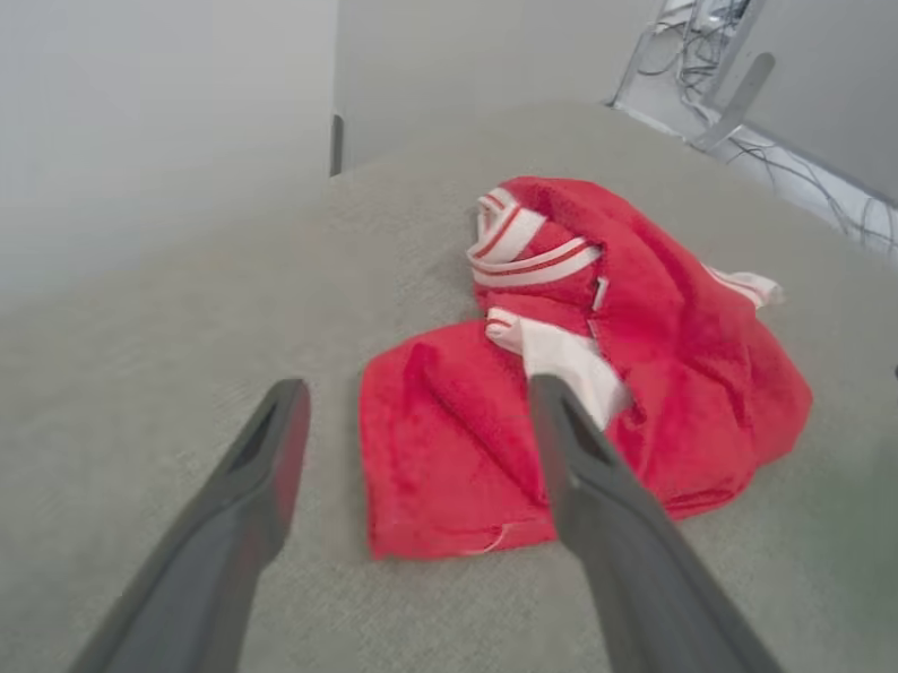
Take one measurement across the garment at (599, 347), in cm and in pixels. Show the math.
Actual size ≈ 21.5 cm
Opposite edges: (361, 390), (756, 319)
Size in pixels = √((756 - 361)² + (390 - 319)²) = 401 px
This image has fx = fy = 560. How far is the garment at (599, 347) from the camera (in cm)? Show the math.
Distance from the camera = focal length × actual size / size in pixels = 560 × 21.5 / 401 = 30.0 cm
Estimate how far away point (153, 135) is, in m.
0.486
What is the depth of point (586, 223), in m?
0.319
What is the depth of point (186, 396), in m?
0.262
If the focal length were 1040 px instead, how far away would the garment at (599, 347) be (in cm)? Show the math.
Distance from the camera = focal length × actual size / size in pixels = 1040 × 21.5 / 401 = 55.8 cm
